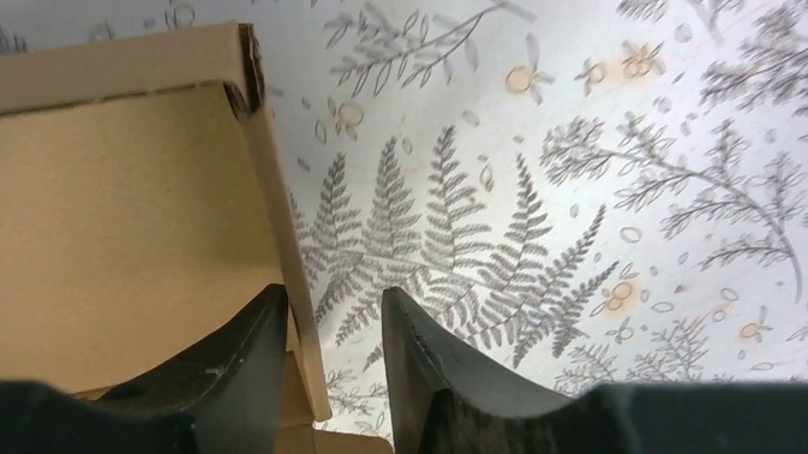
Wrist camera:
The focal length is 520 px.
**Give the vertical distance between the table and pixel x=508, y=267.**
0.0 cm

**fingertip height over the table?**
3.7 cm

